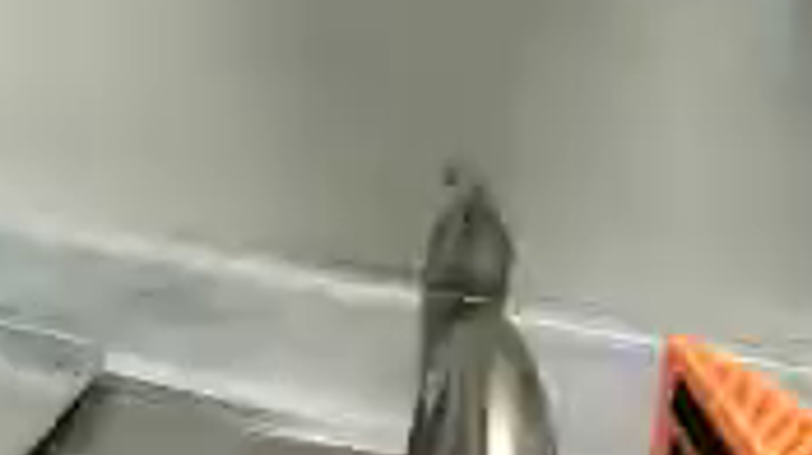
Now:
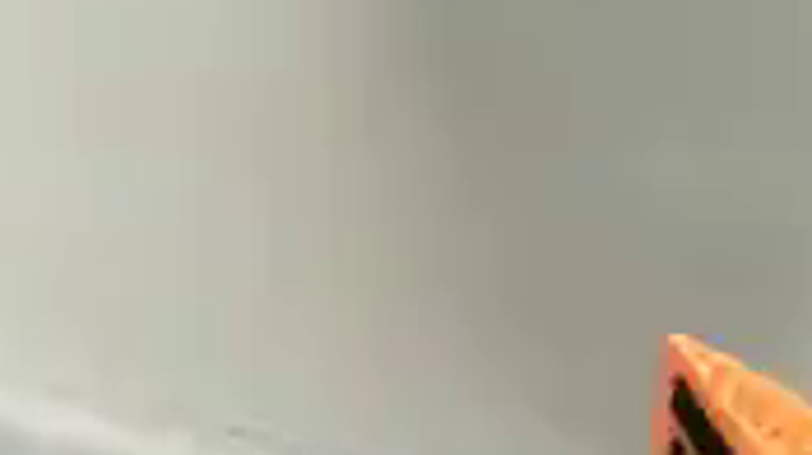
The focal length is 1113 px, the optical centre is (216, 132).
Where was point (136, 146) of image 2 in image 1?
[82, 18]
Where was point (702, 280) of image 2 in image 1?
[445, 90]
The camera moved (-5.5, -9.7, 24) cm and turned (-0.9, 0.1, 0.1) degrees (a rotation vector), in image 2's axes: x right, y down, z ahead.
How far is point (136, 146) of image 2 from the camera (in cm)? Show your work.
In image 1: (82, 18)
Lens distortion: small
Without the rotation = (82, 18) rotated by (0.9, -0.1, -0.1) degrees = (80, 1)
Shift in y = 1 - 146 = -145 px
Pixels from centre = 1 - 132 = -131 px
Depth = (focal length · move down - pixels from centre · move ahead) / shift = (1113 · (-9.7) - (-131) · 24) / (-145) = (-10796.1 - (-3144)) / (-145) = -7652.1 / (-145) = 52.8 cm
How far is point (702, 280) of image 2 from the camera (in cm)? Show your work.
In image 1: (445, 90)
Lens distortion: small
Without the rotation = (445, 90) rotated by (0.9, -0.1, -0.1) degrees = (443, 72)
Shift in x = 443 - 702 = -259 px
Pixels from centre = 443 - 216 = 227 px
Depth = (focal length · move right - pixels from centre · move ahead) / shift = (1113 · (-5.5) - 227 · 24) / (-259) = (-6121.5 - 5448) / (-259) = -11569.5 / (-259) = 44.7 cm
